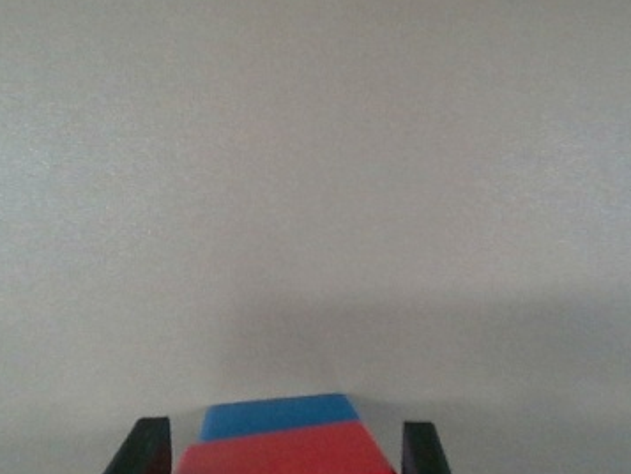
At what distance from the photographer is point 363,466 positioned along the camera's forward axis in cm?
15.2

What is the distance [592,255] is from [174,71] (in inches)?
6.55

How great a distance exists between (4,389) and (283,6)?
16.3cm

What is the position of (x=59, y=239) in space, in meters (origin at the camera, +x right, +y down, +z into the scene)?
(-0.087, 0.001, 0.236)

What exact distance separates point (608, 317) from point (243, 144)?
0.149 metres

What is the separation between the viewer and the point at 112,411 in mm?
236

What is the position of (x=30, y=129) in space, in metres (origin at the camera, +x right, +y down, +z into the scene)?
(-0.097, -0.037, 0.236)

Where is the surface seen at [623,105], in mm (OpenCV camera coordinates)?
(117, -50, 253)

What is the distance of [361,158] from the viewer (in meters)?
0.245

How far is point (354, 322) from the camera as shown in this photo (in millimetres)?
244

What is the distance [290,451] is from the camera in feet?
0.540

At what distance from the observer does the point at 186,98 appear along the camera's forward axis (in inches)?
9.45

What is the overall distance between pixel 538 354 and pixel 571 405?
0.023m

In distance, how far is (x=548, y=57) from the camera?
0.824 ft

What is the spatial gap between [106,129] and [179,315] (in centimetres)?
6.9

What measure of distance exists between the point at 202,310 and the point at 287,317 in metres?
0.029

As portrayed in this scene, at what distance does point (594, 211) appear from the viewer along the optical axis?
0.825 ft

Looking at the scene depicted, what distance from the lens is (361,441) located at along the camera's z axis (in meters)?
0.169
